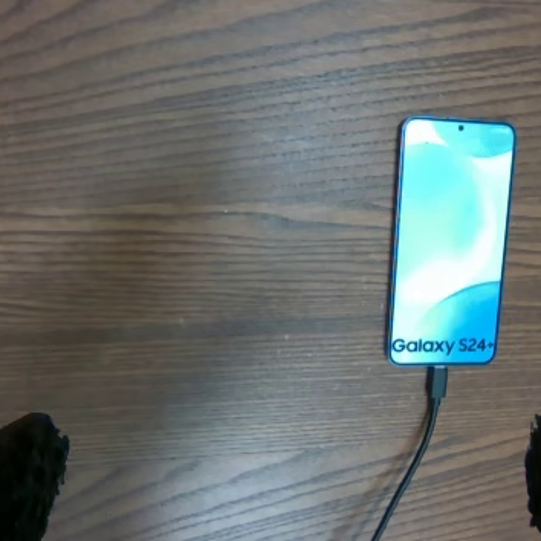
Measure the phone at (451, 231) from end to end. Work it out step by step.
Actual span ≈ 15.6 cm
Edge pixels: (442, 364), (459, 120)
Span in the image = √((459 - 442)² + (364 - 120)²) = 245 px
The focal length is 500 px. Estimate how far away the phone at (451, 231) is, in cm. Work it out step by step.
Distance from the camera = focal length × actual span / span in the image = 500 × 15.6 / 245 = 31.8 cm
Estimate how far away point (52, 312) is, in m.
0.29
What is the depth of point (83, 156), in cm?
28.3
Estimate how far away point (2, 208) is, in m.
0.28
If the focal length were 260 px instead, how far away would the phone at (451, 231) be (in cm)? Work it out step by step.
Distance from the camera = focal length × actual span / span in the image = 260 × 15.6 / 245 = 16.6 cm
